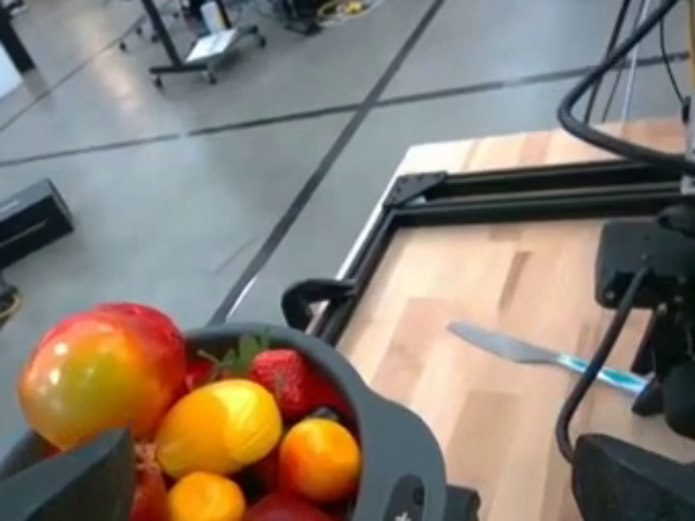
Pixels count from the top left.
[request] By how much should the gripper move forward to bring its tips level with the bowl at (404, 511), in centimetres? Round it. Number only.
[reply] 9
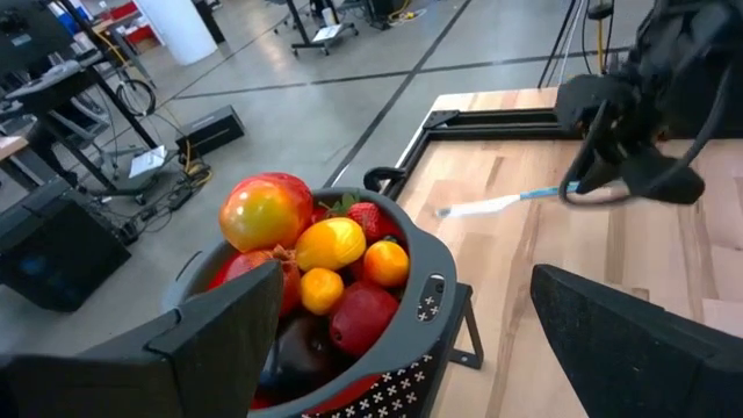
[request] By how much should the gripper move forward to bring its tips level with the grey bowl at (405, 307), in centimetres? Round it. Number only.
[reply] 10
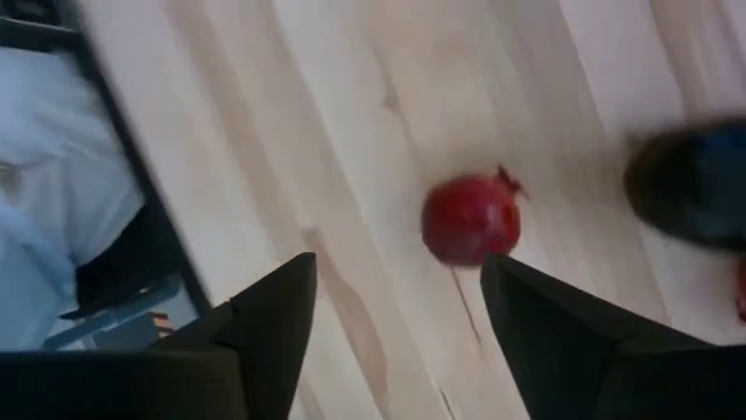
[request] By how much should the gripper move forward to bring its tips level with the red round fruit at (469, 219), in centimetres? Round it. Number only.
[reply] 7
